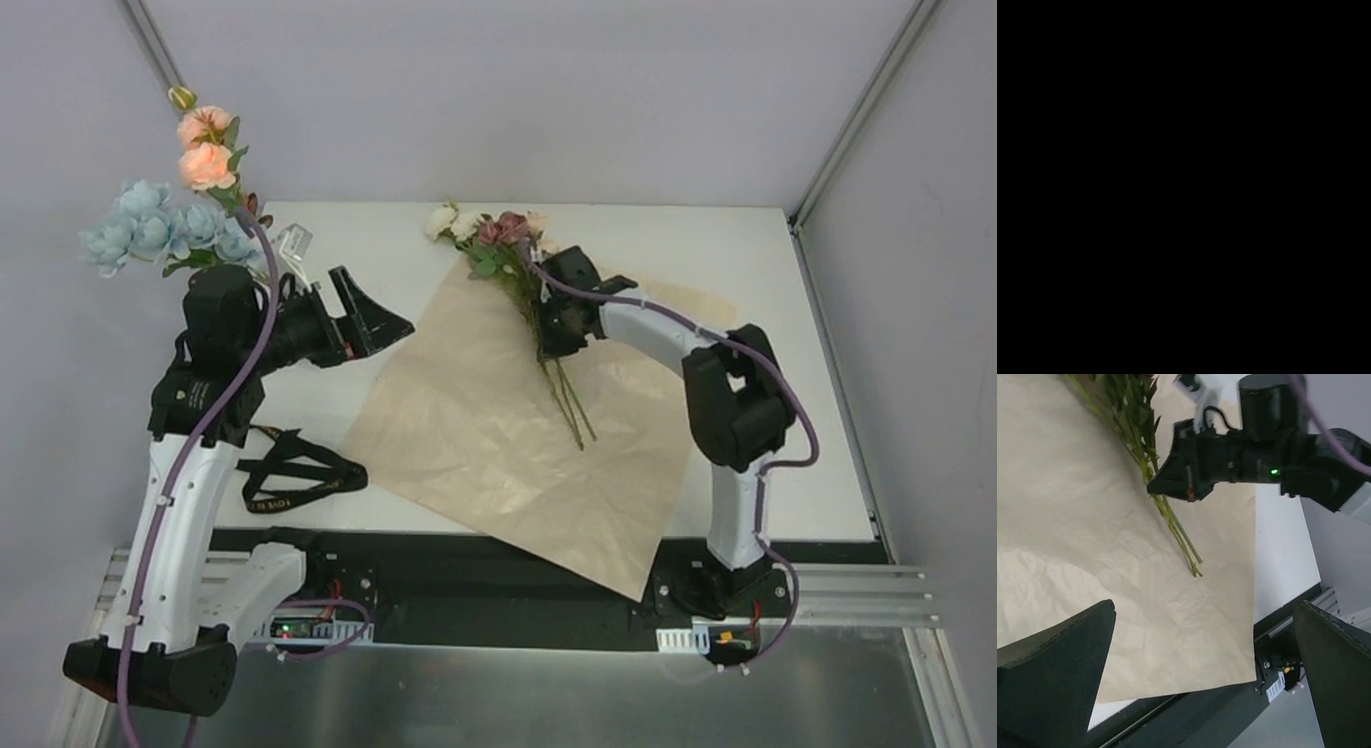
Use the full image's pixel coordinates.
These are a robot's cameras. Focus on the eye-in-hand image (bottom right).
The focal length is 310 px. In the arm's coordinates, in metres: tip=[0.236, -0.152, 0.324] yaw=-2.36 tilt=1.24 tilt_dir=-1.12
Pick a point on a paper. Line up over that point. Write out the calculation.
Paper: at (1069, 557)
Going straight down, the gripper lands at: (1026, 625)
Offset right in the image ≈ 0.039 m
Offset up in the image ≈ 0.089 m
Image right, in the arm's axes = (cos(yaw), sin(yaw)) = (cos(-2.36), sin(-2.36)) = (-0.710, -0.704)
Image up, in the arm's axes = (-sin(yaw), cos(yaw)) = (0.704, -0.710)
Move = offset right · image right + offset up · image up = 0.039 · (-0.710, -0.704) + 0.089 · (0.704, -0.710) = (0.035, -0.091) m
Target = tip + move = (0.236, -0.152) + (0.035, -0.091) = (0.271, -0.243) m
Length of the move = √(0.035² + (-0.091)²) = 0.097 m
Lined up before the move (within 0.02 m)? 0.097 ≥ 0.02, so no
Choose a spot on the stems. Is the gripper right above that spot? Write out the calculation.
Stems: at (1181, 537)
Going straight down, the gripper lands at: (1026, 625)
Offset right in the image ≈ 0.219 m
Offset up in the image ≈ 0.156 m
Image right, in the arm's axes = (cos(yaw), sin(yaw)) = (cos(-2.36), sin(-2.36)) = (-0.710, -0.704)
Image up, in the arm's axes = (-sin(yaw), cos(yaw)) = (0.704, -0.710)
Move = offset right · image right + offset up · image up = 0.219 · (-0.710, -0.704) + 0.156 · (0.704, -0.710) = (-0.046, -0.265) m
Target = tip + move = (0.236, -0.152) + (-0.046, -0.265) = (0.190, -0.417) m
Length of the move = √((-0.046)² + (-0.265)²) = 0.269 m
Lined up (within 0.02 m)? 0.269 ≥ 0.02, so no
